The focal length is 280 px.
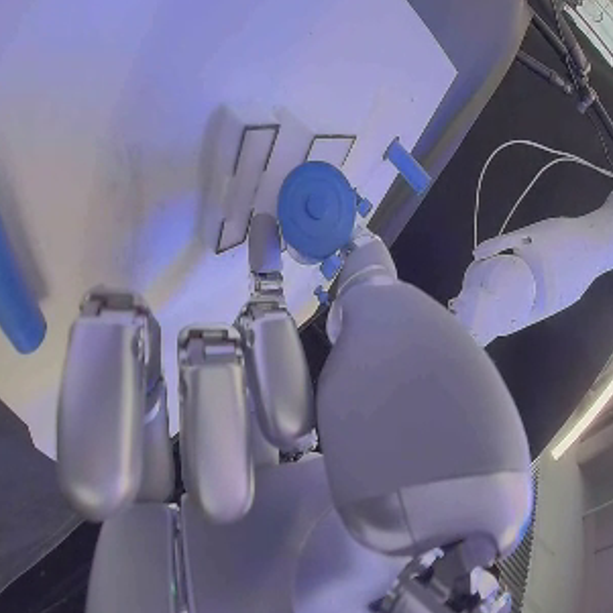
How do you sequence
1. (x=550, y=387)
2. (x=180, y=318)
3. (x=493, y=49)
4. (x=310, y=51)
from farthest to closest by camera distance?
1. (x=550, y=387)
2. (x=493, y=49)
3. (x=180, y=318)
4. (x=310, y=51)

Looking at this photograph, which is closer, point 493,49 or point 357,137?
point 357,137

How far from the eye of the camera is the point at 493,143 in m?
0.54

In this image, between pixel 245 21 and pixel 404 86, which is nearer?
pixel 245 21

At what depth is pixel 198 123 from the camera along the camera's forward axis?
0.09 metres

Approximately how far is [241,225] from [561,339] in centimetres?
109.0

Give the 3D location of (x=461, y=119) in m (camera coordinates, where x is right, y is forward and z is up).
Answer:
(0.269, 0.391, 0.263)

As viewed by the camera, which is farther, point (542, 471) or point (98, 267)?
point (542, 471)

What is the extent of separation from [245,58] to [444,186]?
712 mm

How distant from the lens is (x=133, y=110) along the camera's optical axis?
6.5cm

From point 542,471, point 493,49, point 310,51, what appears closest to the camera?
point 310,51

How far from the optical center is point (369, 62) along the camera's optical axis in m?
0.13

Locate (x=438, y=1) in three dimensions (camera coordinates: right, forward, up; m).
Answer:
(0.088, 0.127, 0.166)

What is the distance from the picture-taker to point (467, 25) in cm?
17.7

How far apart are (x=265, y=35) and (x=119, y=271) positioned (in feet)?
0.31

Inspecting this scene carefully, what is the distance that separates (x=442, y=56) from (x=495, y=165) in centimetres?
52.6

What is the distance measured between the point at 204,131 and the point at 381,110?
0.463ft

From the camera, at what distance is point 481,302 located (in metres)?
0.32

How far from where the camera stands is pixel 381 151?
22.3 cm

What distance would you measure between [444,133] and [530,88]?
0.37 meters

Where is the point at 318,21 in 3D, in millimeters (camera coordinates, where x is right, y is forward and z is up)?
(4, 89, 94)

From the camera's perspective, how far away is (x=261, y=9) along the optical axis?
0.07m

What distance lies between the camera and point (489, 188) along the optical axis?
0.59 meters
